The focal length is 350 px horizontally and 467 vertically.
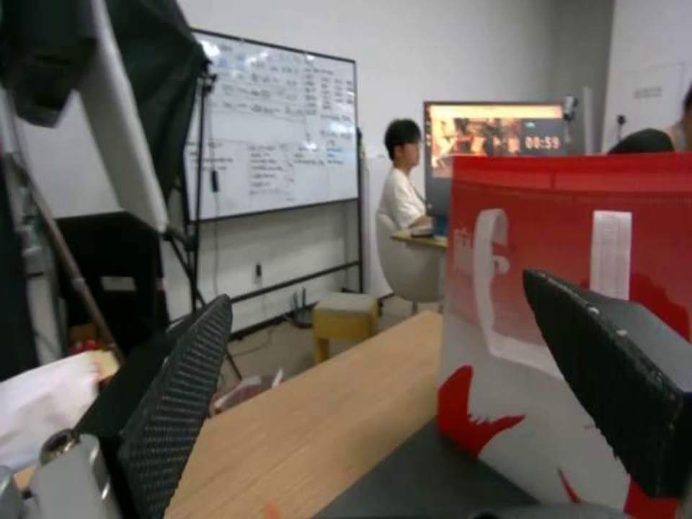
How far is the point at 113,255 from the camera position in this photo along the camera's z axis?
214.0cm

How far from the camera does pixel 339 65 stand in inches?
110.68

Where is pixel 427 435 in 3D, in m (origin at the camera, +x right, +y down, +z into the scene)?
(0.121, 0.190, 0.511)

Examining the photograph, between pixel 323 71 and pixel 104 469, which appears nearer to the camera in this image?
pixel 104 469

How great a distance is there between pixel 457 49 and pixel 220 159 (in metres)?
2.98

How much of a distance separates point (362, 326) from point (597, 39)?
499.4 cm

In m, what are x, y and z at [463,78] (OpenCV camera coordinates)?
(1.383, -1.594, 4.047)

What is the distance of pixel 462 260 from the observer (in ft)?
1.35

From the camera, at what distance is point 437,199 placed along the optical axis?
147.5cm

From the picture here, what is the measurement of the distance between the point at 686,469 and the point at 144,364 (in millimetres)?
116

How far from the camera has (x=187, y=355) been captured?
9.0 cm

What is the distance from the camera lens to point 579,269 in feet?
1.00

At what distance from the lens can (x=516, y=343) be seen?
36.2cm

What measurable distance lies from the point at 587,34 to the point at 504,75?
4.441ft

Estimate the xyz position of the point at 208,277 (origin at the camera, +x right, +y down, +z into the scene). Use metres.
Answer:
(-0.969, 0.085, 2.512)

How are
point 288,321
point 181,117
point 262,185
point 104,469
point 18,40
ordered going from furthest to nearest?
point 288,321, point 262,185, point 181,117, point 18,40, point 104,469

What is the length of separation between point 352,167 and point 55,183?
6.697 ft

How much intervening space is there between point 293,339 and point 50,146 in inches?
69.73

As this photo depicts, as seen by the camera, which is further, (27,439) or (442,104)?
(442,104)

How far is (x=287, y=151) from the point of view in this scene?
257.9cm

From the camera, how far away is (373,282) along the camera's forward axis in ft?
10.90

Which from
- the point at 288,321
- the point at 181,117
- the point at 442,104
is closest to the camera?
the point at 181,117
